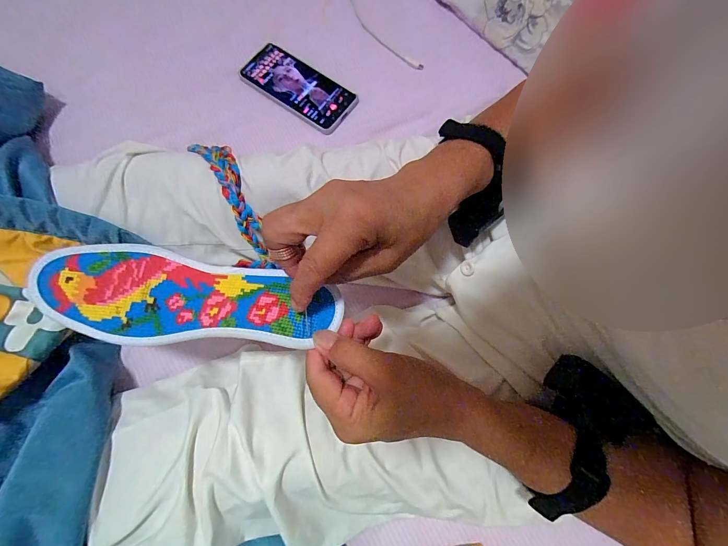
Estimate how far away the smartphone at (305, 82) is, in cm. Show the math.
Edges: (250, 58), (345, 117)
Actual size across the line of sight ≈ 16.0 cm
Size in the image = √((345 − 250)² + (117 − 58)²) = 112 px
Focal length ≈ 320 px
Depth = focal length × actual size / size in the image = 320 × 16.0 / 112 = 45.7 cm
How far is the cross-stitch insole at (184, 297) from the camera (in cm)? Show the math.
Edges: (27, 293), (342, 299)
Actual size across the line of sight ≈ 24.1 cm
Size in the image = √((342 − 27)² + (299 − 293)²) = 315 px
Depth = focal length × actual size / size in the image = 320 × 24.1 / 315 = 24.5 cm
